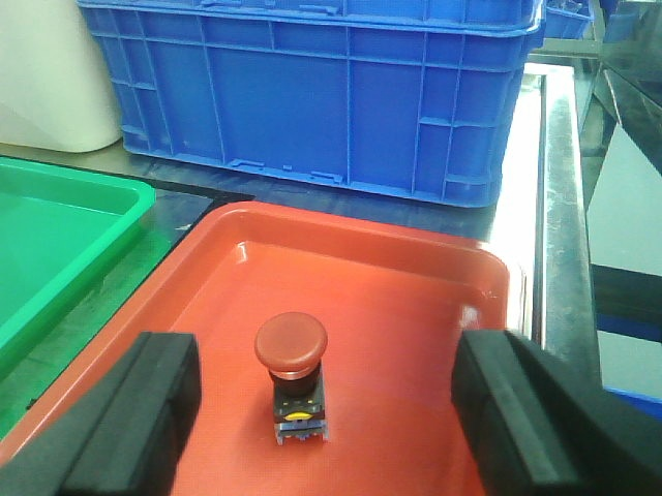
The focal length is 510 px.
Q: Work out how far point [476, 264] is from point [446, 448]. In mm, please. Just the number.
A: 144
Q: Camera-to-point [16, 309] range? In mm, please. Just the number.
A: 394
Q: Guess how far point [421, 314] is from the lens. In mm, please. Just the number.
A: 376
Q: How long would a straight line from point [421, 314] to point [552, 134] be? In mm, please. Just the number.
A: 295
Q: Point [213, 142] nearer to the lens than point [476, 264]?
A: no
Q: Which is further off, point [353, 475] or point [552, 134]?
A: point [552, 134]
Q: So how far away from us is point [446, 448] in this picture? In mm, please. Just the number.
A: 293
Q: Length of the straight line joining point [213, 142] and point [353, 475]? In mm, please. Just the number.
A: 368
